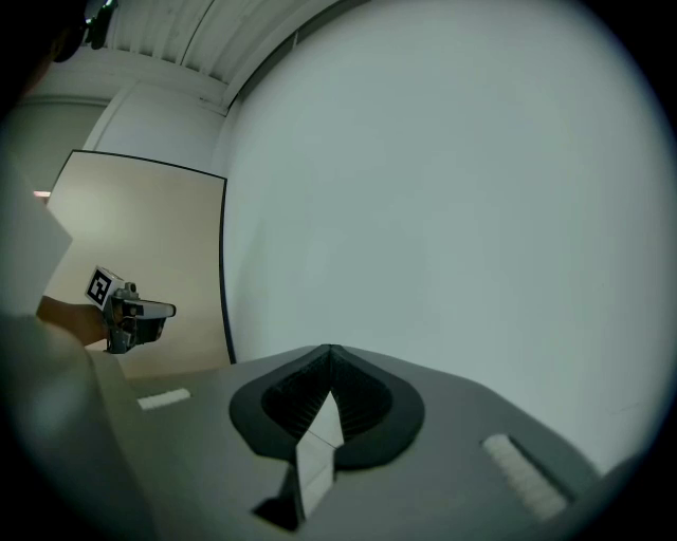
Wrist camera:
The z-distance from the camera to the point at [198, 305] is 0.537 metres.
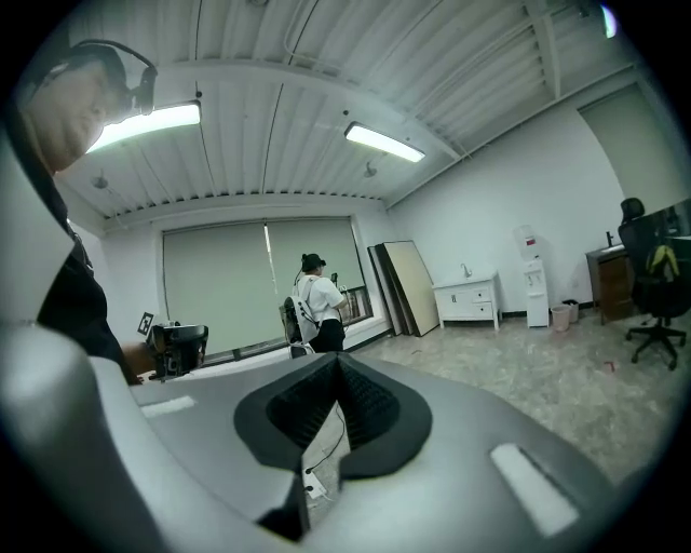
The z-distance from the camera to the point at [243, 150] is 1.490 metres.
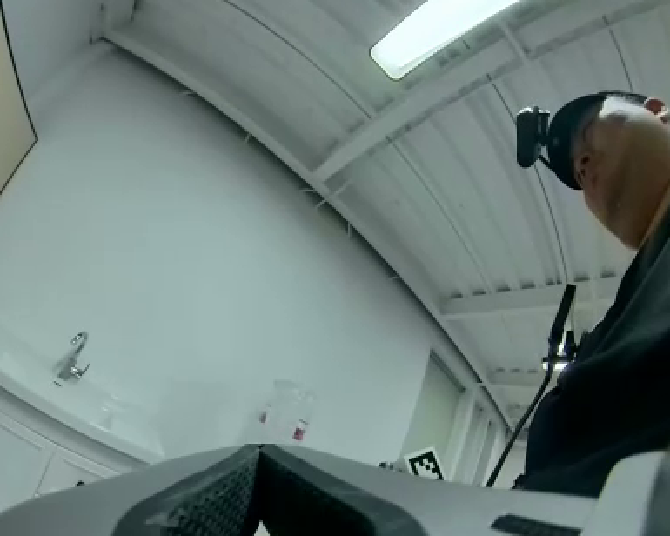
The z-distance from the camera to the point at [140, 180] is 1.278 metres.
